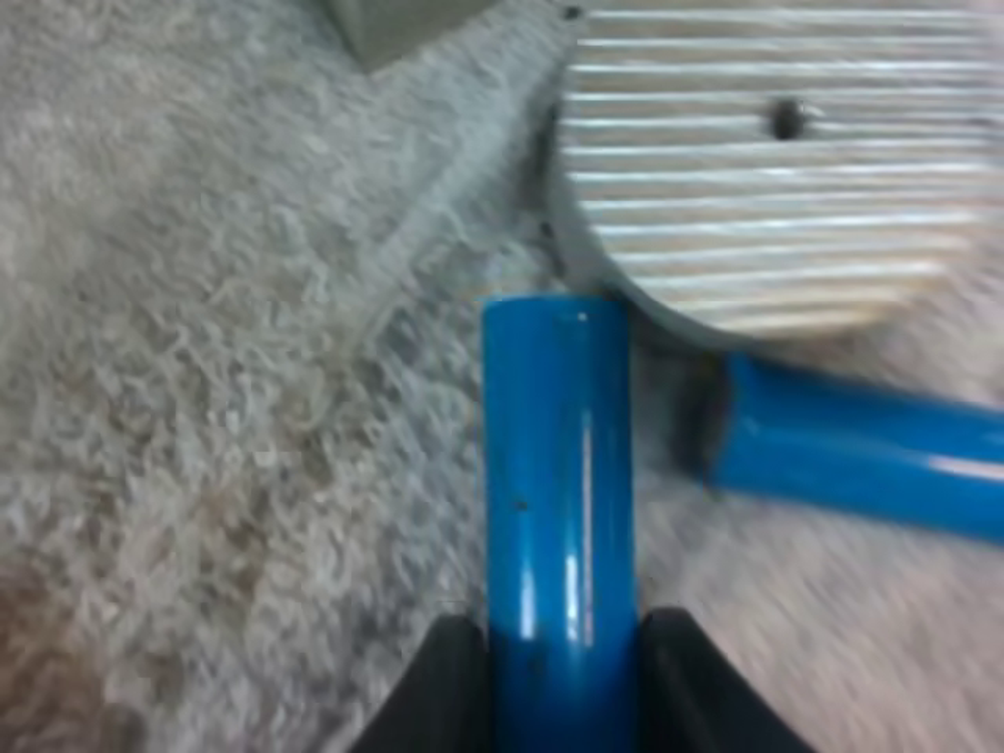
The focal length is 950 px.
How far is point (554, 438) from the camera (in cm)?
9.4
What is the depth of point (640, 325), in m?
0.128
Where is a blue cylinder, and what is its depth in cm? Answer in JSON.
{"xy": [562, 612], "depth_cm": 9.2}
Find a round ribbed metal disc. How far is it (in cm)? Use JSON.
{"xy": [775, 171], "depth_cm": 10.5}
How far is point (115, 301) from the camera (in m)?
0.129
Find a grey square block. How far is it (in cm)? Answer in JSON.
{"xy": [381, 30], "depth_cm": 12.0}
